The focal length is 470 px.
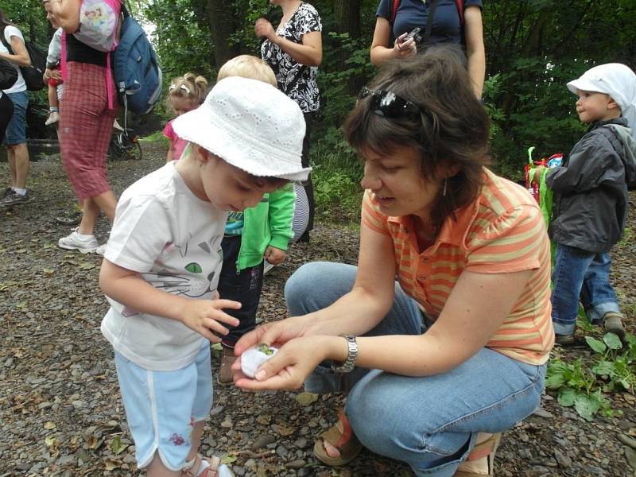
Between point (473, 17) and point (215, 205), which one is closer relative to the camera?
point (215, 205)

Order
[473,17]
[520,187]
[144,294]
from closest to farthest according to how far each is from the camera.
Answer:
[144,294], [520,187], [473,17]

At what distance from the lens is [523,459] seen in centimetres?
180

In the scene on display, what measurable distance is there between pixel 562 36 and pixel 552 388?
6.33 metres

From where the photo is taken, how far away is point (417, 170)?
1.30 m

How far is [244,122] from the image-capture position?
122 cm

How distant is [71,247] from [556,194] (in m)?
3.46

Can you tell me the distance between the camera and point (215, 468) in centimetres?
170

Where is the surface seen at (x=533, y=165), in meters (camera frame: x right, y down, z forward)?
(1.37, -0.46, 3.01)

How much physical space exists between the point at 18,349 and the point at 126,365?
145 centimetres

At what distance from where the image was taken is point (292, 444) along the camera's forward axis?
6.22ft

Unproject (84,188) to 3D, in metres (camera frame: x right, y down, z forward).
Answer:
(-1.61, -0.35, 3.28)

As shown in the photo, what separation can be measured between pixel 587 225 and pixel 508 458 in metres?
1.40

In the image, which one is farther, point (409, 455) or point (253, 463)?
point (253, 463)

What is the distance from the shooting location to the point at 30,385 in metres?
2.17

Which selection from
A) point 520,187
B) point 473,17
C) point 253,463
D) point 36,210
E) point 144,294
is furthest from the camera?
point 36,210

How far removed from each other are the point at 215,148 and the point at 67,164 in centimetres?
252

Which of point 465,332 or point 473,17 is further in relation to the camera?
point 473,17

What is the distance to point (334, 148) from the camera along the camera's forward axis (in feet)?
22.1

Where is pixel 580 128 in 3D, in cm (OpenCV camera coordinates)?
(321, -134, 579)

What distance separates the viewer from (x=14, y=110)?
4.51 metres

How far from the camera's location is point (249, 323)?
7.51ft

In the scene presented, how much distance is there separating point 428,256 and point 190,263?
2.46 feet
